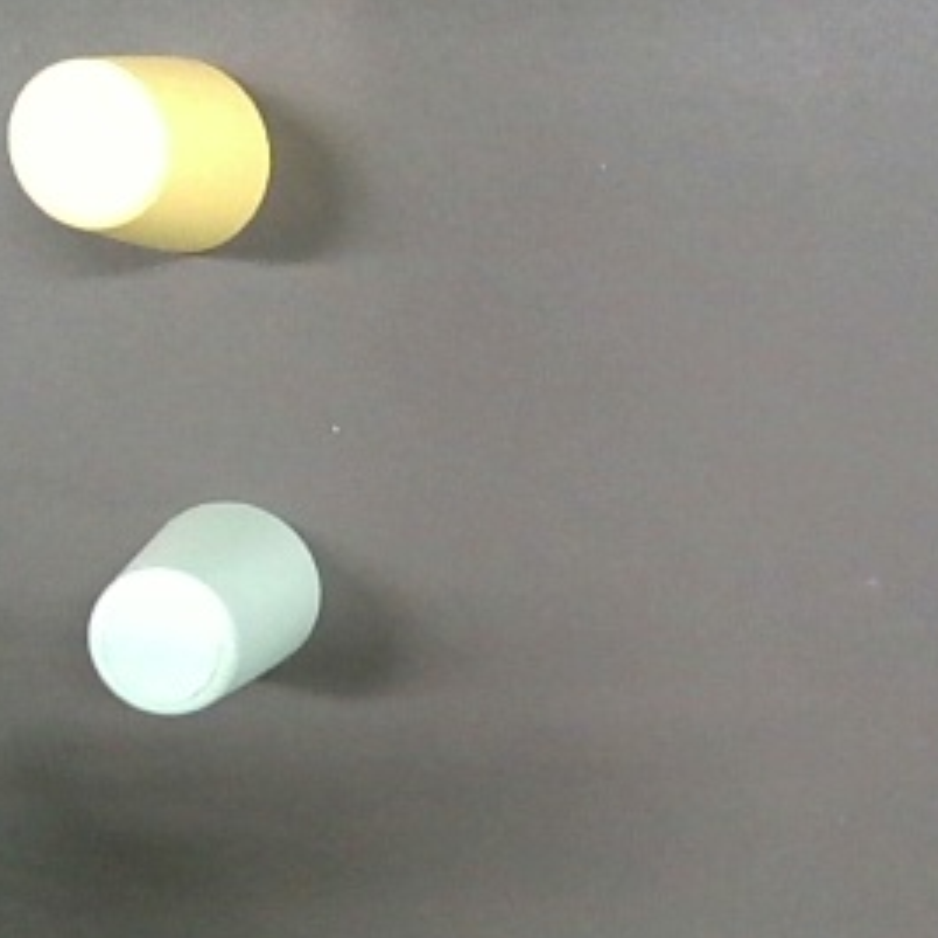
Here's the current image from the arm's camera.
estimated width of the yellow cup near (145, 152) - 2.5 inches
distance camera to the yellow cup near (145, 152) - 18.1 inches
